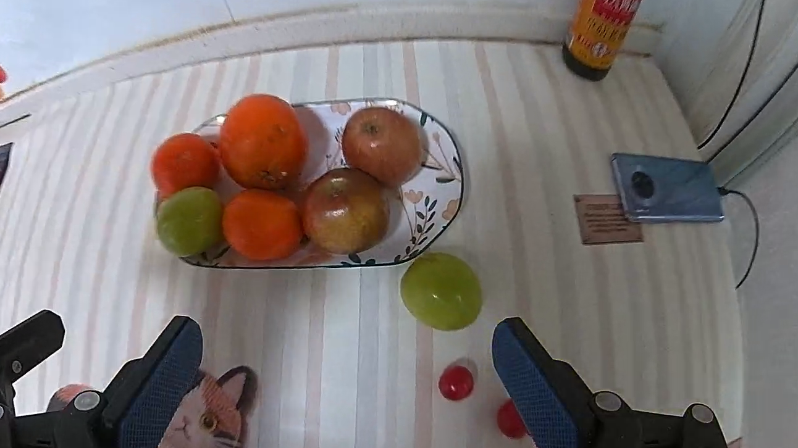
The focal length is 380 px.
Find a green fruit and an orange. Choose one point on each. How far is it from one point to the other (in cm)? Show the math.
Green fruit: pixel (439, 287), depth ≈ 25.1 cm
Orange: pixel (260, 223), depth ≈ 26.9 cm
Difference in the image plane ≈ 13.1 cm
Depth difference = 26.9 - 25.1 = 1.8 cm
Straight-line distance = √(difference in the image plane² + depth difference²) = √(13.1² + 1.8²) = 13.2 cm
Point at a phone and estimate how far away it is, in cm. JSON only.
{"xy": [658, 189], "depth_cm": 28.9}
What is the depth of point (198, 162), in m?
0.310
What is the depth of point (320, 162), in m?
0.345
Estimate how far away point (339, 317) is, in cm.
29.7
